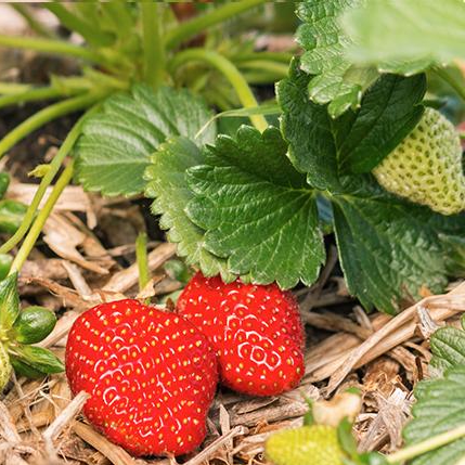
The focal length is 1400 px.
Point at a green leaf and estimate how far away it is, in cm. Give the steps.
Position in the image: (257, 208)
Edges: (217, 138), (307, 284)
Size in the image = √((307 − 217)² + (284 − 138)²) = 172 px
True size ≈ 3.9 cm
Distance = focal length × true size ÷ size in the image = 1400 × 3.9 ÷ 172 = 31.7 cm
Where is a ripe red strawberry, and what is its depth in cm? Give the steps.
Position in the image: (142, 376)
Edges: (88, 310), (198, 443)
Size in the image = √((198 − 88)² + (443 − 310)²) = 173 px
True size ≈ 3.7 cm
Distance = focal length × true size ÷ size in the image = 1400 × 3.7 ÷ 173 = 29.9 cm
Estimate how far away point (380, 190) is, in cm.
32.9
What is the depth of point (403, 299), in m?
0.339
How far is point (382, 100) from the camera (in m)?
0.314
